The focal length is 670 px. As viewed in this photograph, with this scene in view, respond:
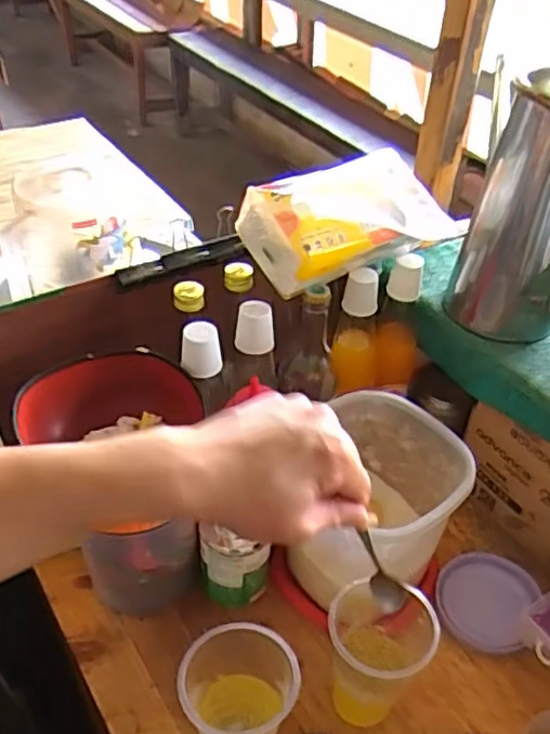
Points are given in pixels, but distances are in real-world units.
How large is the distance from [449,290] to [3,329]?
47.6 centimetres

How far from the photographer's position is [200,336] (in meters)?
0.624

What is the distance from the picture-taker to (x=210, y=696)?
1.830 ft

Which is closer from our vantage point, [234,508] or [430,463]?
[234,508]

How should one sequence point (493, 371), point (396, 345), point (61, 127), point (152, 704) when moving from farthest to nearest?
point (61, 127) > point (396, 345) > point (493, 371) > point (152, 704)

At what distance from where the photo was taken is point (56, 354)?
697 mm

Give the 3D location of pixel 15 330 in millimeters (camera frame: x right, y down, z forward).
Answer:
(-247, -33, 666)

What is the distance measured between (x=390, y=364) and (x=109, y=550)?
1.245ft

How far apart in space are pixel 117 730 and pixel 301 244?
48.9cm

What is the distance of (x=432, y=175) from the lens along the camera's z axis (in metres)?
0.815

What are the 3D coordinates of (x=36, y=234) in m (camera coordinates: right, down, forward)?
(-0.278, -0.153, 0.821)

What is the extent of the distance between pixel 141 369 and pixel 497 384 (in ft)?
1.218

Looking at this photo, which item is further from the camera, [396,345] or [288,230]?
[396,345]

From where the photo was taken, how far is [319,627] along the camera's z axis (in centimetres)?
68.9

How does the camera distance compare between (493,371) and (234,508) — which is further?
(493,371)

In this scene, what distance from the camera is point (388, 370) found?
2.629 ft

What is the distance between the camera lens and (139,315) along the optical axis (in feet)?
2.315

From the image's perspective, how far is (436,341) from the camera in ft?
2.532

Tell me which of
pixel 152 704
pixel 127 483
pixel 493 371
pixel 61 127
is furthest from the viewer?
pixel 61 127

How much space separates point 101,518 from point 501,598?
52.1 centimetres

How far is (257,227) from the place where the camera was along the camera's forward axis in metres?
0.675

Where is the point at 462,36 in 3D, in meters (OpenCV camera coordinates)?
(0.198, -0.345, 0.723)

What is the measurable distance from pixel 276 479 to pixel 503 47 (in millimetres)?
631
